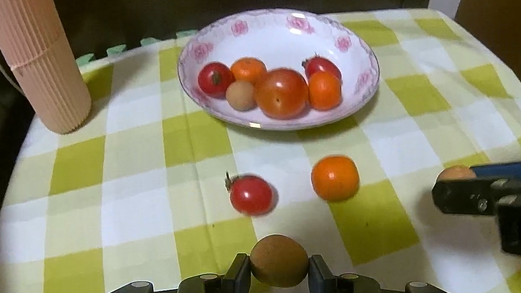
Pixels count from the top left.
Determine the physical width of the small orange fruit at pixel [335, 176].
A) 30.6 cm
B) 7.0 cm
C) 3.3 cm
D) 14.6 cm
=> C
Which is further off, the small orange fruit at pixel [335, 176] or the brown fruit at pixel [278, 258]?
A) the small orange fruit
B) the brown fruit
=> A
Of the red cherry tomato at pixel [215, 77] and the shallow white china bowl at pixel [278, 36], which one is farther from the camera?
A) the red cherry tomato
B) the shallow white china bowl
=> B
